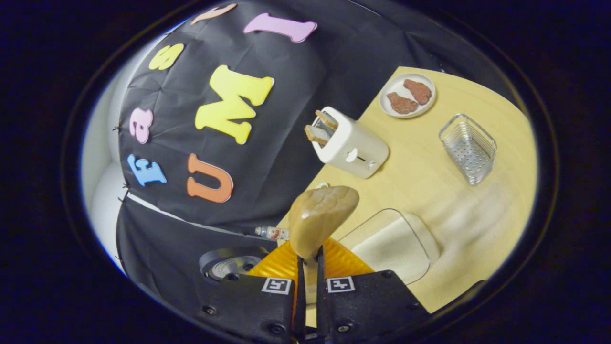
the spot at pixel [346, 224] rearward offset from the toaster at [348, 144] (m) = 0.114
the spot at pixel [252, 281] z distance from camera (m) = 0.060
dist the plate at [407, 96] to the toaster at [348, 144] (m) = 0.291
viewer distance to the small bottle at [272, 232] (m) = 0.599
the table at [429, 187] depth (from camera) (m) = 0.251
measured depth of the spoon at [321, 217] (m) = 0.079
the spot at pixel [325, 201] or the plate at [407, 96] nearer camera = spot at pixel [325, 201]
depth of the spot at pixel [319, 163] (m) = 0.764
